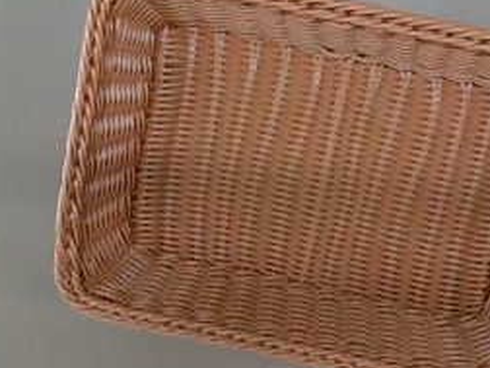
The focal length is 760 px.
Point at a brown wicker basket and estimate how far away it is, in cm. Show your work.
Position in the image: (312, 178)
Edge pixels: (286, 356), (362, 4)
Size in the image = √((362 - 286)² + (356 - 4)²) = 360 px
Actual size ≈ 24.2 cm
Distance from the camera = focal length × actual size / size in the image = 760 × 24.2 / 360 = 51.1 cm
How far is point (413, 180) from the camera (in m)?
0.55
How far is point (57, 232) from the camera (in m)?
0.51
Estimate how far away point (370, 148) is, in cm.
54.8
